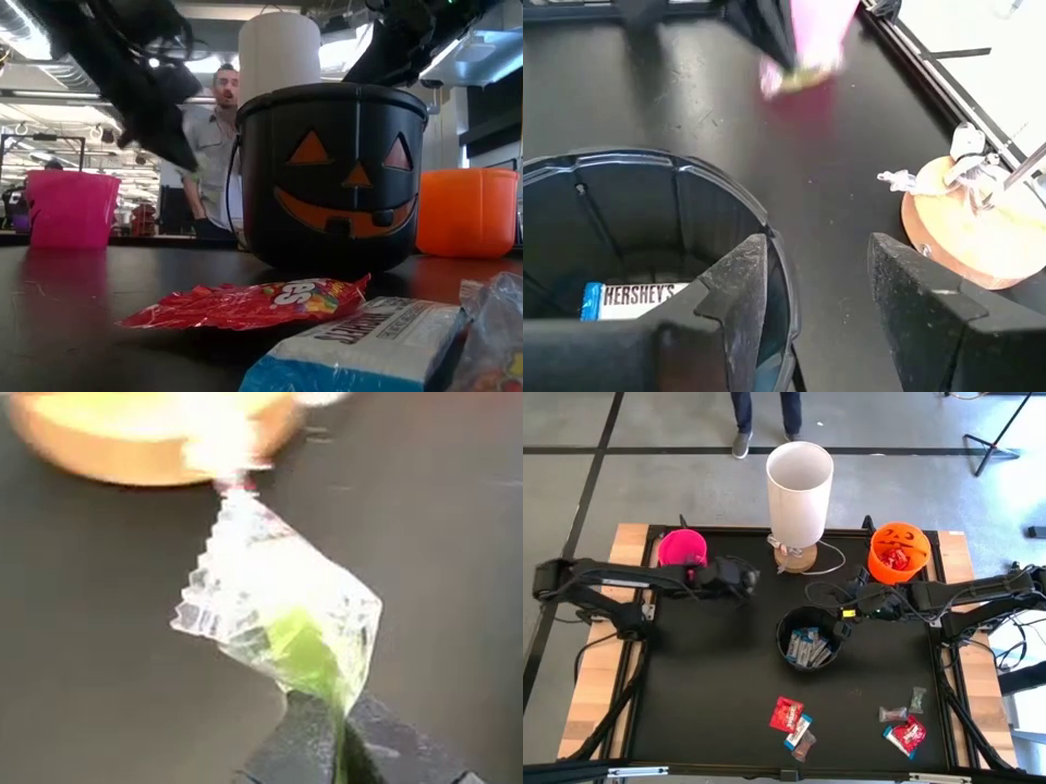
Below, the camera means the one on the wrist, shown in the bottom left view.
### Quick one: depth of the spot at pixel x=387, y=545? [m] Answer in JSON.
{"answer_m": 0.261}

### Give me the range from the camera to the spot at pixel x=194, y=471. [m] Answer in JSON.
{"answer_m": 0.257}

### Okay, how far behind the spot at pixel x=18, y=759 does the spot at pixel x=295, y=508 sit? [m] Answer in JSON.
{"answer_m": 0.053}

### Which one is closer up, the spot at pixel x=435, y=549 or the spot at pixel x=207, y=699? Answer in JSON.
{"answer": "spot at pixel x=207, y=699"}

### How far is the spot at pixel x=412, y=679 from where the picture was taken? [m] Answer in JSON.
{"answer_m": 0.235}

